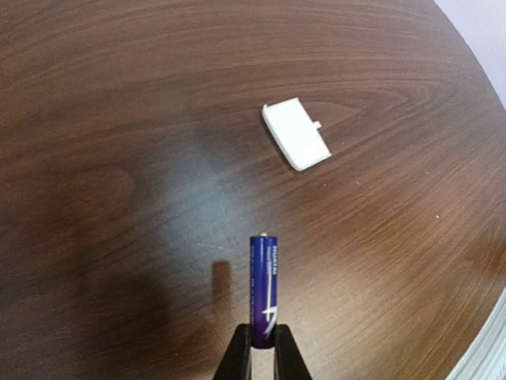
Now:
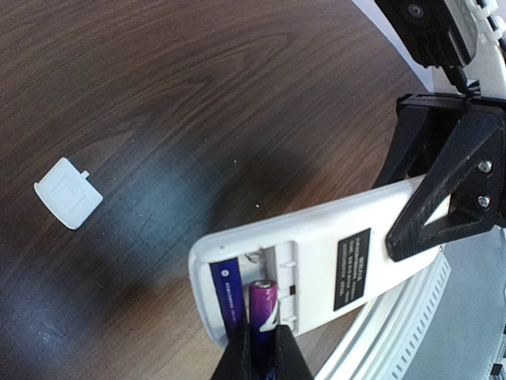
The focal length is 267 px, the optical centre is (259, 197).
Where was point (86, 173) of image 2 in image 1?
[318, 124]
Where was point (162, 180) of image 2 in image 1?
[380, 163]
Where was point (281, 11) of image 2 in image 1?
[446, 63]
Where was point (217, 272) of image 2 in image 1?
moved
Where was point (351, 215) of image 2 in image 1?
moved
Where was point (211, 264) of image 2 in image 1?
moved
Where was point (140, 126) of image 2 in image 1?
[365, 108]
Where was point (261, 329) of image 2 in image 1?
moved
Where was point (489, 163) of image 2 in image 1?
out of view
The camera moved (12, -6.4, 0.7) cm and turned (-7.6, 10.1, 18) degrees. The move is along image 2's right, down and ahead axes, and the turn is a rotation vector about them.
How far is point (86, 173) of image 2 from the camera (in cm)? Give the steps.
Same point in image 1: (318, 124)
Lens distortion: too large to triangulate
Depth ≈ 17.2 cm
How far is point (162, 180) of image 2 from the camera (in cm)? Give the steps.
Same point in image 1: (380, 163)
Lens distortion: too large to triangulate
Depth ≈ 19.8 cm
